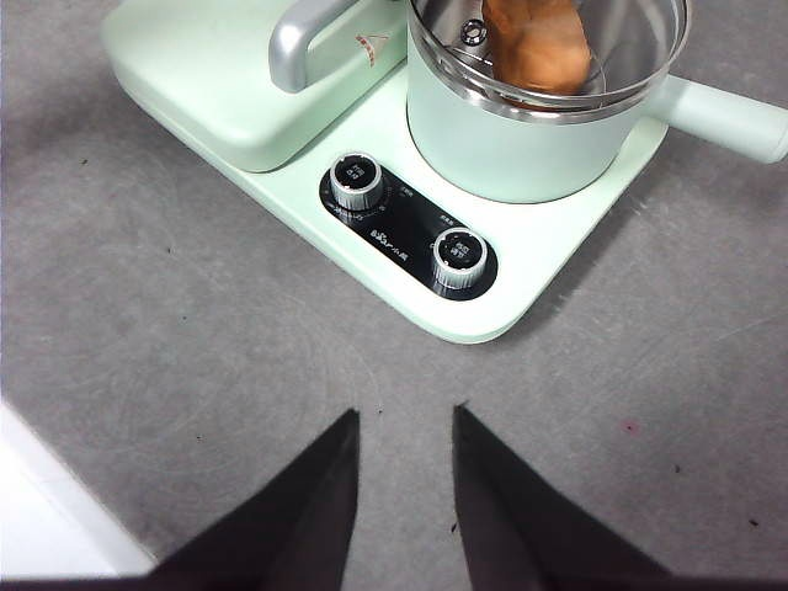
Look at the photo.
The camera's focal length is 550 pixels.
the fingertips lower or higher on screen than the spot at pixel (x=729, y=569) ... higher
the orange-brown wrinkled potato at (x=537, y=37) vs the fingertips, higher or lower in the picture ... higher
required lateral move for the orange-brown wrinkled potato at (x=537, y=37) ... right
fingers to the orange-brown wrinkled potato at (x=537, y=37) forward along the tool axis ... 10 inches
